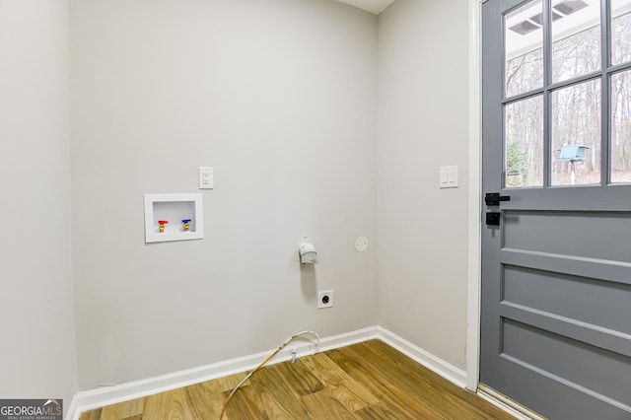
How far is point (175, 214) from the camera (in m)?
1.646
